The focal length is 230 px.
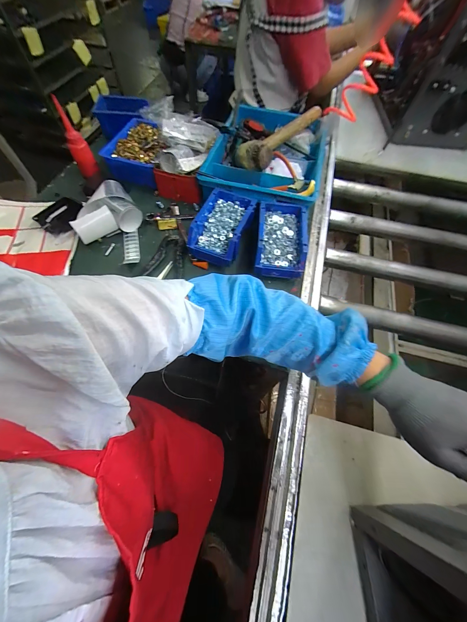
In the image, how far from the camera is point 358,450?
1.256 feet

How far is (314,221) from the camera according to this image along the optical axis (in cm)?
63.1

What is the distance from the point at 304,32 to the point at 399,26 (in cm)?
29.7

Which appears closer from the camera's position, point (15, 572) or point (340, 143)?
point (15, 572)

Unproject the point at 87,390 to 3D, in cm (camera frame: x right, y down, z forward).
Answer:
(-10.4, 5.6, 16.6)

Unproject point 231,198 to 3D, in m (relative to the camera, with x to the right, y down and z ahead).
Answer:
(-0.004, -0.262, 0.543)

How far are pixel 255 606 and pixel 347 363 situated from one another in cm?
34.5

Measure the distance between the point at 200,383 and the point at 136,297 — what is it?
27.17 inches

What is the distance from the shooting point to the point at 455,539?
233mm

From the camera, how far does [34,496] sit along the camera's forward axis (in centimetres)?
13.6

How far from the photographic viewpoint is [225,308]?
0.26 m

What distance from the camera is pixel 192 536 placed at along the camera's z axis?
0.47 metres

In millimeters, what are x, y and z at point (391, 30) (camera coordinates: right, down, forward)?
(488, -869, 721)

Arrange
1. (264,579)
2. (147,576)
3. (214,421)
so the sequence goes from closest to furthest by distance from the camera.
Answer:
(264,579) → (147,576) → (214,421)

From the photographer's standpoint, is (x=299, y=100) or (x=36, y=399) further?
(x=299, y=100)

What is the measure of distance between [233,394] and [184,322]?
0.66 meters

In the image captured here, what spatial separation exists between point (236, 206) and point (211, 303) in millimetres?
376

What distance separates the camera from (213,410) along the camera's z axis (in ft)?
2.74

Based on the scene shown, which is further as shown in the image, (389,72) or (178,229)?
(389,72)

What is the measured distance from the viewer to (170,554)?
460 millimetres

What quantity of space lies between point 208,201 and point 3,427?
51.1cm

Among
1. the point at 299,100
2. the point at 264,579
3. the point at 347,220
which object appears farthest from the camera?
the point at 299,100

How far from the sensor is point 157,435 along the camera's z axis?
45.9 centimetres
